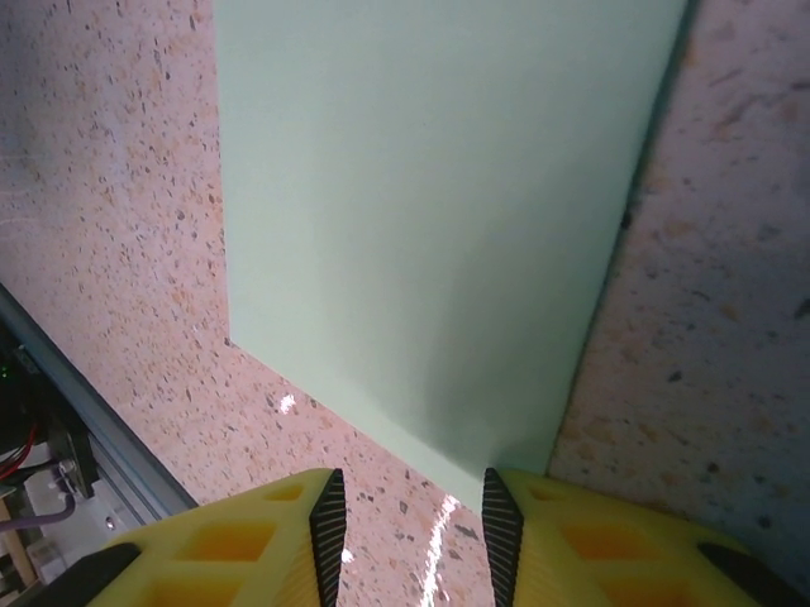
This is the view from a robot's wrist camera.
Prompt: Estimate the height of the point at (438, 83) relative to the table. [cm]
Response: 0.0 cm

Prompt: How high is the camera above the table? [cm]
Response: 6.7 cm

